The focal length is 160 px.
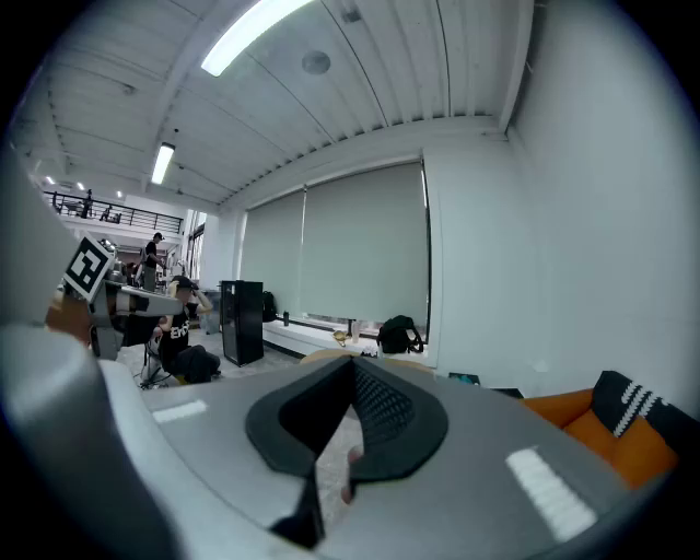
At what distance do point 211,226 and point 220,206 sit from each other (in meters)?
0.797

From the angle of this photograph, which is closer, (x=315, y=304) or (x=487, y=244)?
(x=487, y=244)

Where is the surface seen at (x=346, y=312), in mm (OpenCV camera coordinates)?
(-81, 423, 2022)

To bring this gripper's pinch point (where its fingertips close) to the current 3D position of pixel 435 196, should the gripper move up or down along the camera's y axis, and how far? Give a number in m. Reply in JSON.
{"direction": "up", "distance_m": 0.849}

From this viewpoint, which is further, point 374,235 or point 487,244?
point 374,235

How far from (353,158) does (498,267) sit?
6.573ft

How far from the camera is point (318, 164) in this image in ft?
6.573

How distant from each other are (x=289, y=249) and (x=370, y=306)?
1538 millimetres

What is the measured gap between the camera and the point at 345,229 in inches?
81.24

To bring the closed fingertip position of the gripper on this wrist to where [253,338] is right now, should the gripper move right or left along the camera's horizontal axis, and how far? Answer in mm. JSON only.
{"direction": "left", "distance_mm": 1266}

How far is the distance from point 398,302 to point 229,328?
2062 mm

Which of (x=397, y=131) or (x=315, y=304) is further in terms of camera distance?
(x=315, y=304)

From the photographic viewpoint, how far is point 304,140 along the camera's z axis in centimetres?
176.3

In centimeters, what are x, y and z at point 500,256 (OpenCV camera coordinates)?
(129.1, -19.0, 116.2)

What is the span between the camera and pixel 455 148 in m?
1.315

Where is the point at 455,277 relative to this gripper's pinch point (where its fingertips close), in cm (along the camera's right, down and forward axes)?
(91.8, -6.1, 122.6)

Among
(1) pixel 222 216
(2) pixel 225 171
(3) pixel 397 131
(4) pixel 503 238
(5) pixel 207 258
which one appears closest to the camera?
(4) pixel 503 238

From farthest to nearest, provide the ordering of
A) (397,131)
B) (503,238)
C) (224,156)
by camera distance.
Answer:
(224,156), (397,131), (503,238)

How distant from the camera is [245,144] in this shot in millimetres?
1660

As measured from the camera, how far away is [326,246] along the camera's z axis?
2.172 m

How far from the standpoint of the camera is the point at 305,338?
2.027 meters

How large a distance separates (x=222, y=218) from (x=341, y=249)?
356.2cm

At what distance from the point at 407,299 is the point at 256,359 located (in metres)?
2.061

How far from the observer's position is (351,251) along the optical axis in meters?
2.013

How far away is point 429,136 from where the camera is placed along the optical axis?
1391 mm

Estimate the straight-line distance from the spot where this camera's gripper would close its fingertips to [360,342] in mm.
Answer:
1847

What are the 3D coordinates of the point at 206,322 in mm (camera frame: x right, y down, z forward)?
(-2864, 861, 2561)
